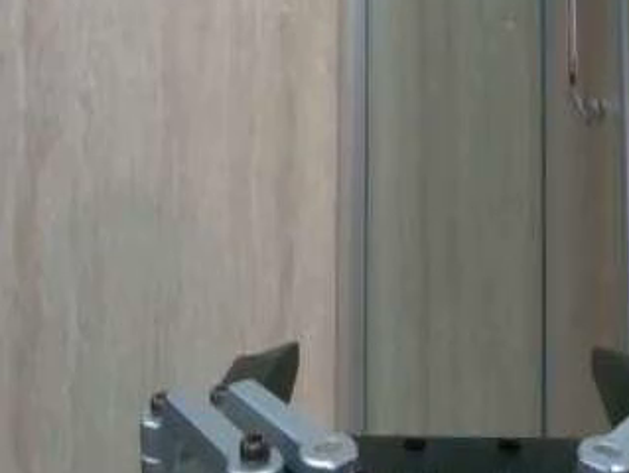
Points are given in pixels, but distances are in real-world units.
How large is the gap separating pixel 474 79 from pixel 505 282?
19.3 cm

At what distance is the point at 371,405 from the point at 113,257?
15.10 inches

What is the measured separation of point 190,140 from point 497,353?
1.473ft

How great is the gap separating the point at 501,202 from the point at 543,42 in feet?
0.479

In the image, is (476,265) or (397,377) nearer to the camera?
(476,265)

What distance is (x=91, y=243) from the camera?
0.836 meters

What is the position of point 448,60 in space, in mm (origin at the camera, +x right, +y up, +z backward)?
(176, 174, -814)

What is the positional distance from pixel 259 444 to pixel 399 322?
0.776m

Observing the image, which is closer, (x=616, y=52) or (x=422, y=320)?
(x=616, y=52)

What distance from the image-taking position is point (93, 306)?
0.839 meters

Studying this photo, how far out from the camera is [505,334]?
0.712 metres

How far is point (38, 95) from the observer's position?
0.803 meters

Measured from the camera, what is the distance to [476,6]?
0.759 metres

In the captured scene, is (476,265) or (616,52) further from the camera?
(476,265)

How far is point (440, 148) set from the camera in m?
0.829

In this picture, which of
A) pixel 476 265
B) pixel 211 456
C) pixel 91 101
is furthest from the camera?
pixel 91 101

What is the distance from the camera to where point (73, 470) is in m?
0.838

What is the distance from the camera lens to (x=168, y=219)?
2.868ft

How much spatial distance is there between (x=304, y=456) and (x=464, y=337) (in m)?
0.672

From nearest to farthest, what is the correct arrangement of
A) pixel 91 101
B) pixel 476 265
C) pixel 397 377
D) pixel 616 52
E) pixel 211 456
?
pixel 211 456 < pixel 616 52 < pixel 476 265 < pixel 91 101 < pixel 397 377

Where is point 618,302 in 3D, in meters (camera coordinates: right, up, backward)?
(0.303, -0.051, -0.611)

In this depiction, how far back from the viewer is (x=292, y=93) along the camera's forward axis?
0.942 m

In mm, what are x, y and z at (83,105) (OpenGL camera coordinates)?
(-276, 122, -824)
